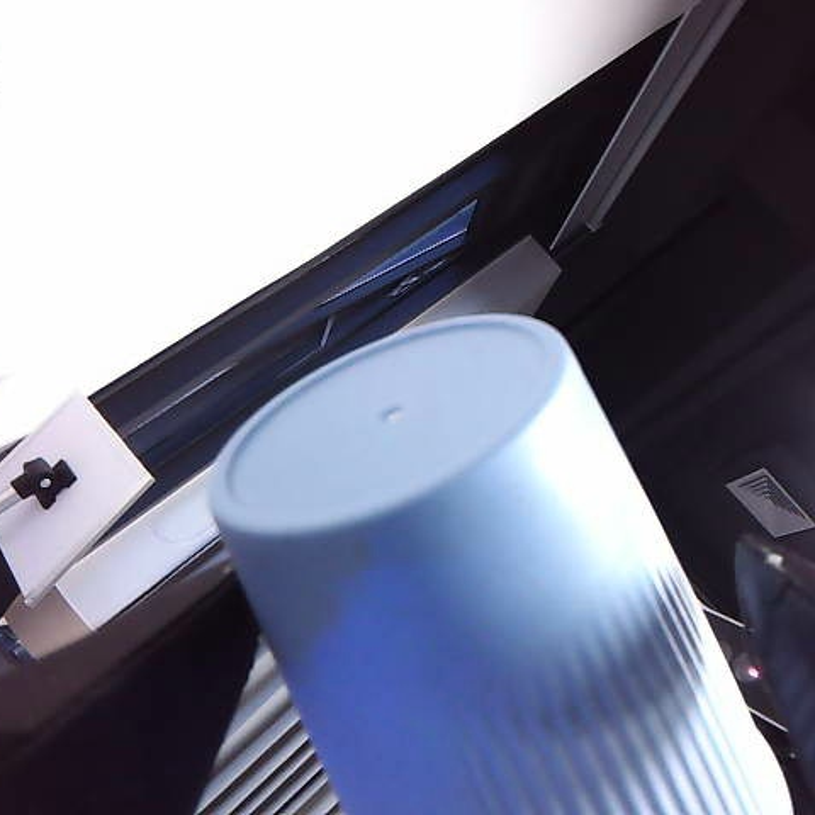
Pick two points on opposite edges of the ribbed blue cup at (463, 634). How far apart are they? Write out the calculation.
Real size ≈ 5.7 cm
Edges: (301, 714), (666, 536)
Size in the image = √((666 - 301)² + (714 - 536)²) = 406 px
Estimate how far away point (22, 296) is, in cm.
102.3
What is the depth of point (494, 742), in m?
0.097
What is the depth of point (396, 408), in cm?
10.9
